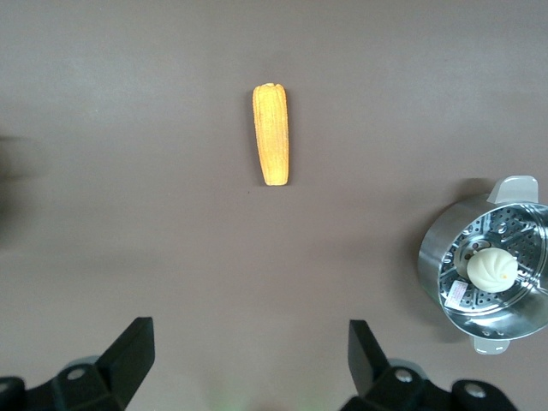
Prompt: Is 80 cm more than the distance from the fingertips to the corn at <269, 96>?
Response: Yes.

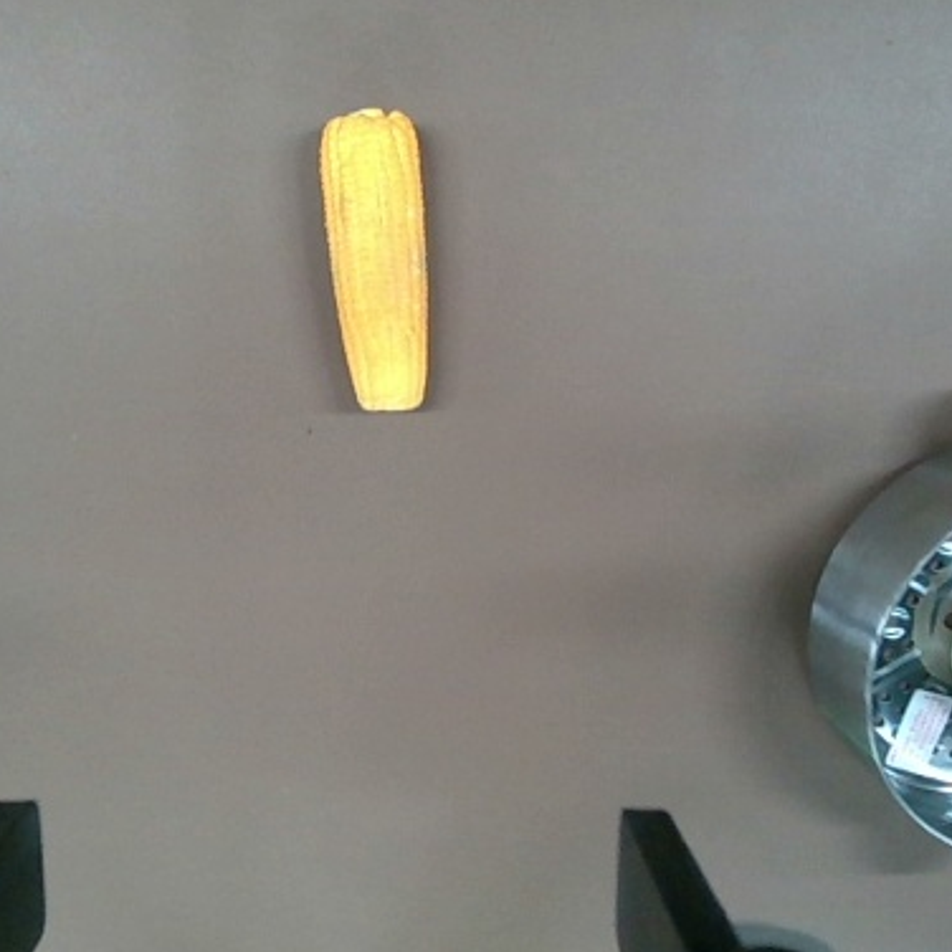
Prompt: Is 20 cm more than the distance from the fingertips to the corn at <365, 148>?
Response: No.

